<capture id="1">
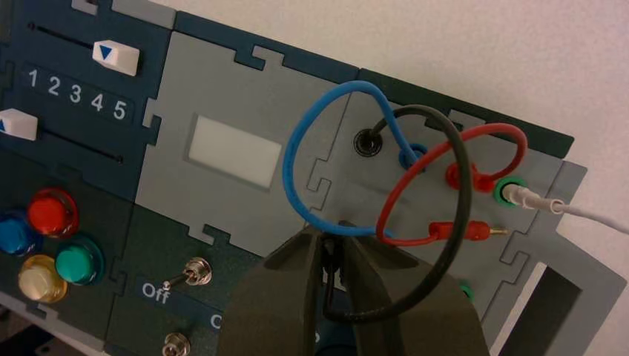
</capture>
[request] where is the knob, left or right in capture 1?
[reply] Left.
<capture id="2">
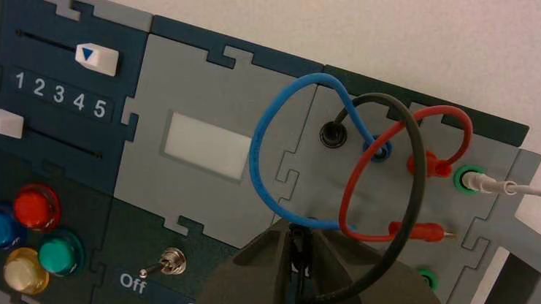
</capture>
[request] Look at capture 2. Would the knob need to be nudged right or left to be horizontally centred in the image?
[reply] Right.
